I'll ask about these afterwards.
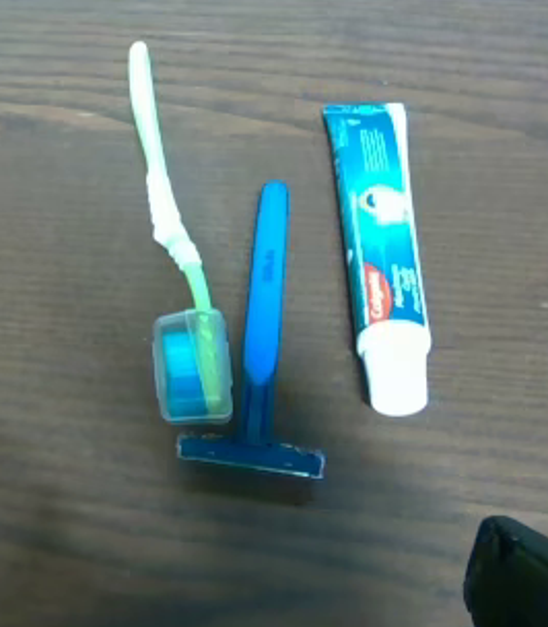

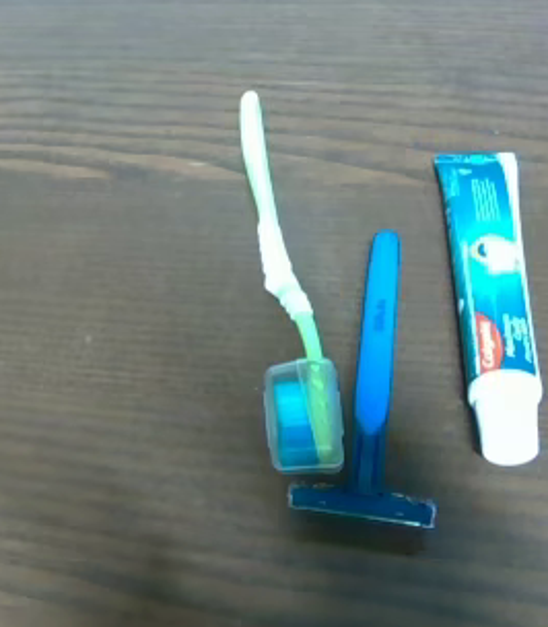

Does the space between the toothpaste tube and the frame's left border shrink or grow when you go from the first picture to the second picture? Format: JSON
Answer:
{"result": "grow"}
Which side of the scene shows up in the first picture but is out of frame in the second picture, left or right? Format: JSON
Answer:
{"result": "right"}
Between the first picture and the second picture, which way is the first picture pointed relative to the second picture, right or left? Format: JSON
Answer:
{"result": "right"}
